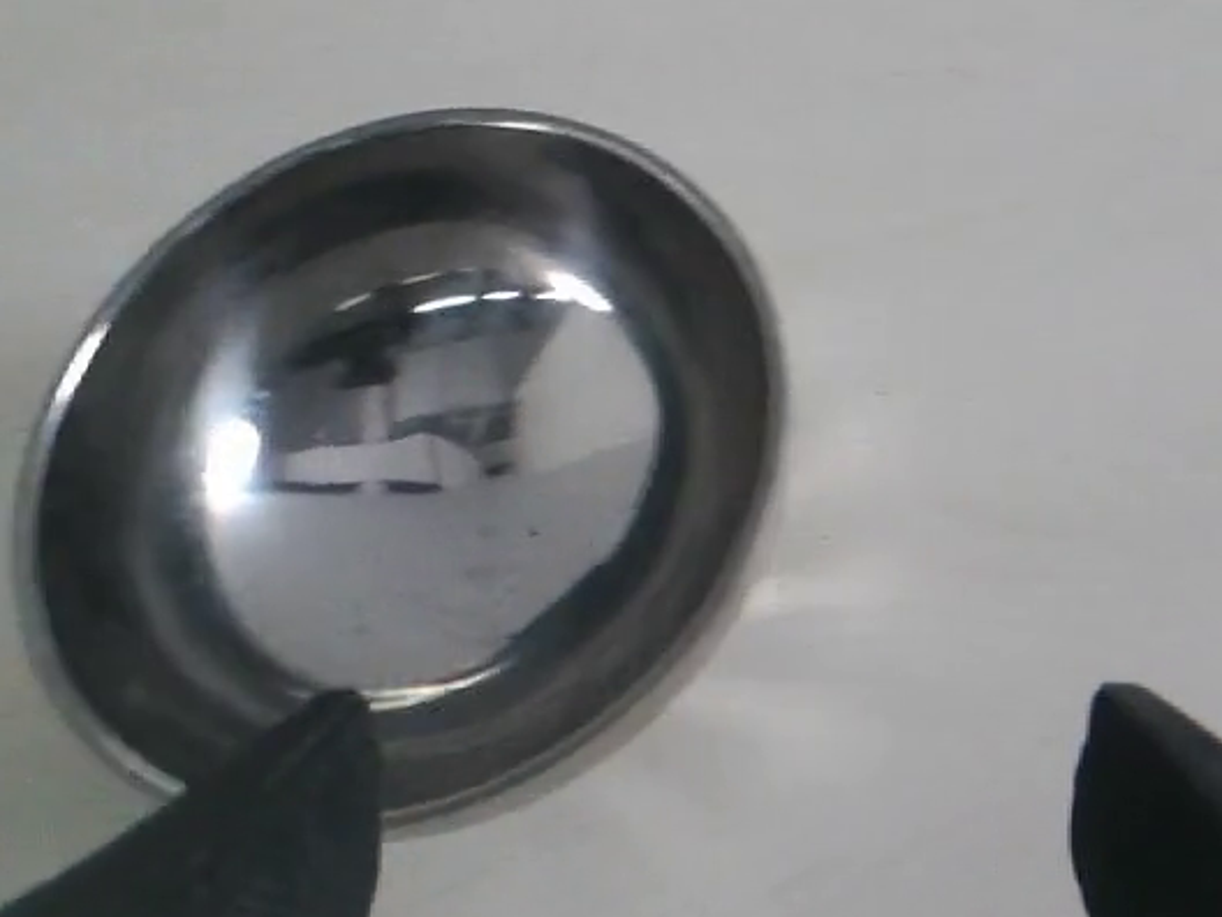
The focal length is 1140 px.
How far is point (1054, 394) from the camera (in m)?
0.257
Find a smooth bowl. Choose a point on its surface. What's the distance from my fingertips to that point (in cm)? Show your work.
Where the fingertips would meet: pixel (732, 766), depth ≈ 12.0 cm
Smooth bowl: pixel (413, 434), depth ≈ 22.6 cm
Ahead = object depth − fingertip depth = 22.6 − 12.0 = 10.6 cm
Right of the fingertips ≈ -6.4 cm
Down from the fingertips ≈ -3.8 cm
Total distance = √(ahead² + right² + down²) = √(10.6² + (-6.4)² + (-3.8)²) = 13.0 cm
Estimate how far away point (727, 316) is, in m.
0.203
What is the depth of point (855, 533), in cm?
24.9
